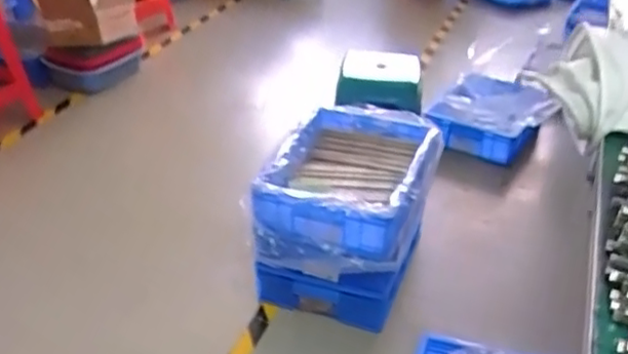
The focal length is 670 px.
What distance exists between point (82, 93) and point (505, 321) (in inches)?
55.14

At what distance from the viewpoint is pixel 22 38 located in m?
2.065

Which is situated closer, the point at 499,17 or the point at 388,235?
the point at 388,235

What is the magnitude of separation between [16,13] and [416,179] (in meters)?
1.594

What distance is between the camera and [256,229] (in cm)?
130.5

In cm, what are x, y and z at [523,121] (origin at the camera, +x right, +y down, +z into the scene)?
(56.6, -14.9, 179.1)

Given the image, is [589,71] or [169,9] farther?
[169,9]

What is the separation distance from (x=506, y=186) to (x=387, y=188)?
23.46 inches

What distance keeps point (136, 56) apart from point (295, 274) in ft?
3.275

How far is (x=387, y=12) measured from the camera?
255.1 cm

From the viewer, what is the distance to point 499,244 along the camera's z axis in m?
1.777

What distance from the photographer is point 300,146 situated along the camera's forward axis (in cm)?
145.4

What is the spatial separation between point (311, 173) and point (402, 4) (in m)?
1.323

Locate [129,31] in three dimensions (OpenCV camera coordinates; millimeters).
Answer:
(-537, -426, 2010)

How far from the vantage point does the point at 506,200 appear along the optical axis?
1787 millimetres

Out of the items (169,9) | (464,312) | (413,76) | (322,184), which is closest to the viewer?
(322,184)

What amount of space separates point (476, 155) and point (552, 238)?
34.8 centimetres

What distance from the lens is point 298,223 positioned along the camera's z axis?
51.67 inches

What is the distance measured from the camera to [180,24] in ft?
7.707

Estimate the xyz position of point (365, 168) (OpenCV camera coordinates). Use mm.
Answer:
(115, -18, 1472)

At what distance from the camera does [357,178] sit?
146.8 centimetres

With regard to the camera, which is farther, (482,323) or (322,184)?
(482,323)

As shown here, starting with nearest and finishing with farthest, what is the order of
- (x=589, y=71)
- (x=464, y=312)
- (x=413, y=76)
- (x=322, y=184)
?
(x=589, y=71) → (x=322, y=184) → (x=413, y=76) → (x=464, y=312)
